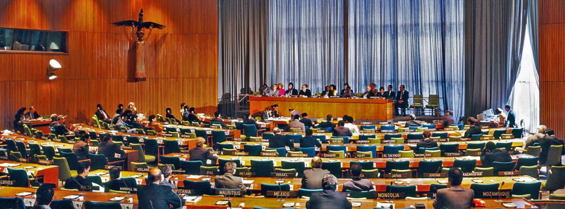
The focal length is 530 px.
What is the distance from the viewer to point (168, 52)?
68.7 feet

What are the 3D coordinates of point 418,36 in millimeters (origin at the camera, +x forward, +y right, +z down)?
(20219, 5245, -2635)

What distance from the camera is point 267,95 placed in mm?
19781

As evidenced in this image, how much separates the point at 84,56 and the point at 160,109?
143 inches

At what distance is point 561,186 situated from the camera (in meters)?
8.12

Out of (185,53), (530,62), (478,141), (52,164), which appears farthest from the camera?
(185,53)

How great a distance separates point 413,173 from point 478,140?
323cm

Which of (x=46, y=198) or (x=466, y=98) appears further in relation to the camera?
(x=466, y=98)

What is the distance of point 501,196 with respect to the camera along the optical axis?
6.46 meters

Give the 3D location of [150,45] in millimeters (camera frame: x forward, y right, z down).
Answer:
(20609, -5165, -2324)

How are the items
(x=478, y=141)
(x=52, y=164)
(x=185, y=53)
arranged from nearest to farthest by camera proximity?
(x=52, y=164), (x=478, y=141), (x=185, y=53)

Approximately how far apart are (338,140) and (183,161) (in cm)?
392

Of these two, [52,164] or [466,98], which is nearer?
[52,164]

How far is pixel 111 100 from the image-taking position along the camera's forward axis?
1989cm

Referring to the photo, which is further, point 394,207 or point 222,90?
point 222,90

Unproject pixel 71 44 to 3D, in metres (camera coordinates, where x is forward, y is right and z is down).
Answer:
(18.66, -7.50, -2.13)

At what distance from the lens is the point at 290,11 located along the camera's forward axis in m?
22.5

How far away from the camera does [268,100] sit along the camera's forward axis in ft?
63.6

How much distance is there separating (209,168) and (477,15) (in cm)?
1407

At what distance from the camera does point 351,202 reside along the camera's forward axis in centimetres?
611

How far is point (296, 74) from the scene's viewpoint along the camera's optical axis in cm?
2267

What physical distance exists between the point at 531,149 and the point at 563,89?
5.51 m

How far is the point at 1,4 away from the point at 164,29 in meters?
5.85
